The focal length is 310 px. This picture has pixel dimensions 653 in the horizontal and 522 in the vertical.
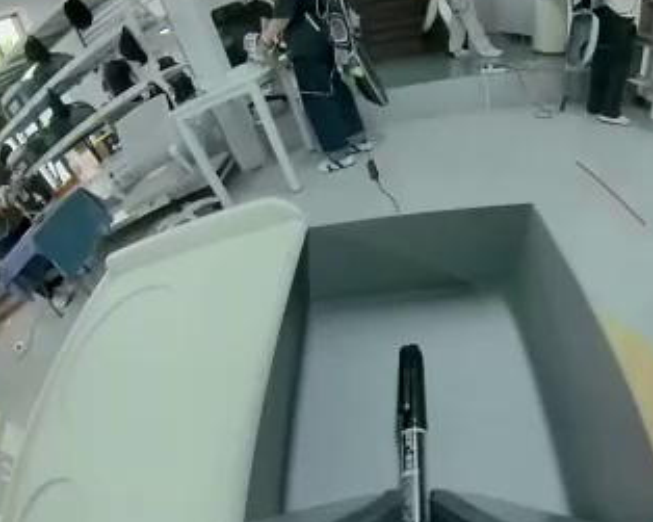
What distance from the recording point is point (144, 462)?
8.1cm

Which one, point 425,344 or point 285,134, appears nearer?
point 425,344

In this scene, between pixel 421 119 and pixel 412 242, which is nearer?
pixel 412 242

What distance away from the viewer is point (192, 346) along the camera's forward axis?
0.110 metres

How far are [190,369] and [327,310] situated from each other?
0.100 m

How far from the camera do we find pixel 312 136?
2632mm

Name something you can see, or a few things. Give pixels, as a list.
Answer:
- open grey box (589, 364)
- black pen (412, 416)

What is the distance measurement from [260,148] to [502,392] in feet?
9.662

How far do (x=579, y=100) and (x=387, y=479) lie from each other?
11.256ft

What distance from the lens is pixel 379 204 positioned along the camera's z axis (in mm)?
1724

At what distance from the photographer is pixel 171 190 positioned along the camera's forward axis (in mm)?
2082

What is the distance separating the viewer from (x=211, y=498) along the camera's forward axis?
6.7cm

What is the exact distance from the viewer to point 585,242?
42.61 inches

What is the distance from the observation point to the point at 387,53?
4223 millimetres

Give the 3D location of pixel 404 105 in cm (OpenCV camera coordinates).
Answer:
(61.9, -139.7, 268.4)

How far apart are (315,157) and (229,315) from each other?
2.577 m

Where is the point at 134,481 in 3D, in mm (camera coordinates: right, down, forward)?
(-62, 61, 77)

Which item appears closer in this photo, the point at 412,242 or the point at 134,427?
the point at 134,427
